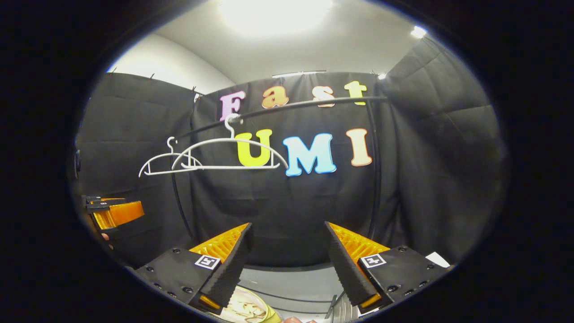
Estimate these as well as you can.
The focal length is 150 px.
Q1. Depth of pixel (385, 215) from the viewer? Tell me briefly.
A1. From the lens, pixel (385, 215) is about 86.5 centimeters away.

Q2. What's the distance between pixel (275, 96) and pixel (385, 215)? Answer in a sentence.
A2. Measured in 3D, the distance from pixel (275, 96) to pixel (385, 215) is 139.3 centimeters.

Q3. Estimate the distance that separates pixel (251, 148) and pixel (209, 191). Answer in a sentence.
A3. In the real scene, pixel (251, 148) and pixel (209, 191) are separated by 55.2 centimeters, point to point.

Q4. i need the depth for pixel (209, 191)
Tell me briefly.
A4. The z-distance from the camera to pixel (209, 191) is 105.2 centimeters.

Q5. how far is pixel (355, 163) from pixel (256, 106) in real life
Answer in a sentence.
A5. Measured point to point, pixel (256, 106) and pixel (355, 163) are 90.0 centimeters apart.

Q6. Report the depth value at pixel (256, 106). Answer in a sentence.
A6. The estimated depth of pixel (256, 106) from the camera is 104.6 centimeters.

Q7. Estimate the distance from the camera to pixel (251, 148). Tell me briefly.
A7. Along the camera's viewing axis, pixel (251, 148) is 104.0 centimeters out.

